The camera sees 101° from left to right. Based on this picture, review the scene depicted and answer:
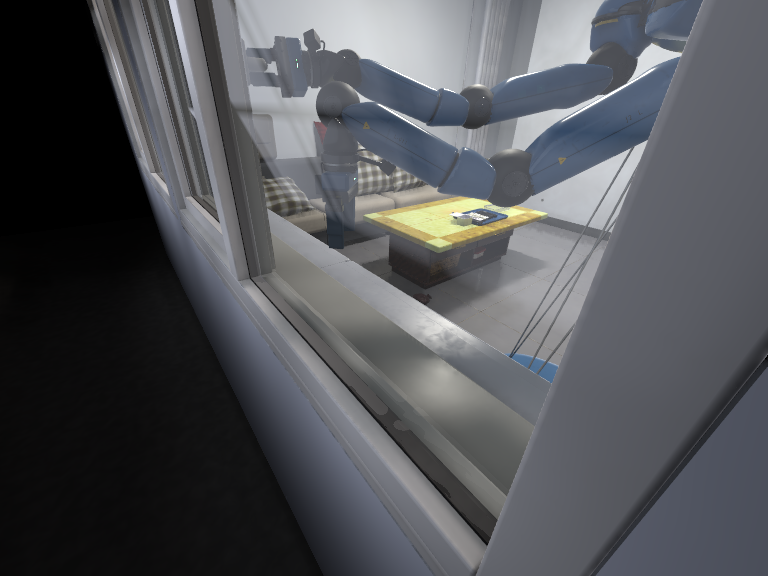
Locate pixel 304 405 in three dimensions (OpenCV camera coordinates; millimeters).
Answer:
(-131, 193, 523)

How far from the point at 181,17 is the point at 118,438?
1473mm

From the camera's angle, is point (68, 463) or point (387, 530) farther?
point (68, 463)

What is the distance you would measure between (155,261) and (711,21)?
325.9 cm

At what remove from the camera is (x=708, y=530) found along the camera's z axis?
0.380ft

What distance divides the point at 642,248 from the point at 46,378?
88.30 inches

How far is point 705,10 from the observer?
0.272 ft

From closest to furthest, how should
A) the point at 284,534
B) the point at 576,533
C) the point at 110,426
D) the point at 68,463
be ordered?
the point at 576,533 → the point at 284,534 → the point at 68,463 → the point at 110,426

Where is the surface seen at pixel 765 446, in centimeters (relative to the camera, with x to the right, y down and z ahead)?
(11.7, 4.9, 9.7)

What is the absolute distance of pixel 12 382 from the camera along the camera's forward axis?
58.44 inches

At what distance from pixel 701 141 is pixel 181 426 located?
164.5 cm

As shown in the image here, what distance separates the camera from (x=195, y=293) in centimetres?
157.6

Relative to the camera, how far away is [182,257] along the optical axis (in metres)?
1.57

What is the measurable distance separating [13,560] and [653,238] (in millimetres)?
1620

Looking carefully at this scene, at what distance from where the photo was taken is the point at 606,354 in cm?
12.6

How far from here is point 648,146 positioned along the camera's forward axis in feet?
0.33

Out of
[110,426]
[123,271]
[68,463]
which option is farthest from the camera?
[123,271]

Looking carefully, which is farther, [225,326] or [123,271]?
[123,271]

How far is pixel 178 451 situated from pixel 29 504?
422 mm

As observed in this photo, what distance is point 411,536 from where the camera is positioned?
1.084 feet

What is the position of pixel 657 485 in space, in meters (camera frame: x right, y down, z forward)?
(0.109, 0.078, 0.126)

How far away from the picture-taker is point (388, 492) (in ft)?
1.13

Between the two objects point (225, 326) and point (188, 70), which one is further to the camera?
point (225, 326)
